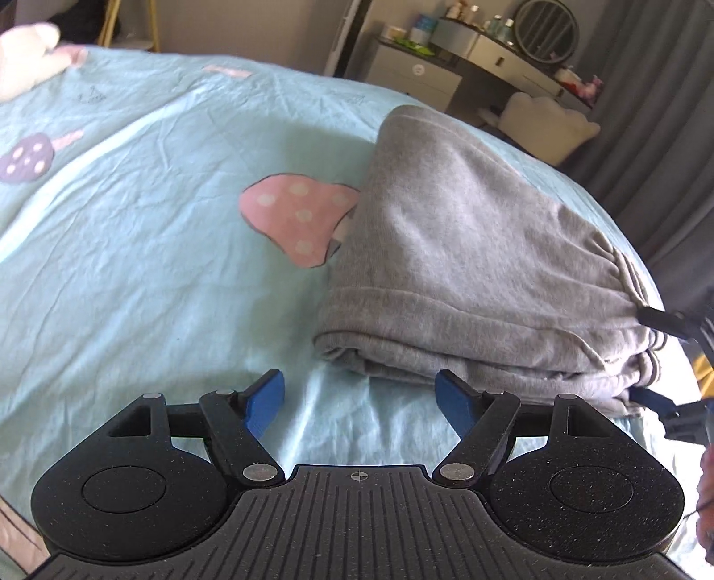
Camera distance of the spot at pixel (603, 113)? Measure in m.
1.182m

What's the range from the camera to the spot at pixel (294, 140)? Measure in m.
0.308m

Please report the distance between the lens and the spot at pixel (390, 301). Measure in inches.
6.4in

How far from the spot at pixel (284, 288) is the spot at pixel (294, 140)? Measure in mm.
188mm

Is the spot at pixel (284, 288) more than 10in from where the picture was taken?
nope

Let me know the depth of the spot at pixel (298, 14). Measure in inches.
49.2in

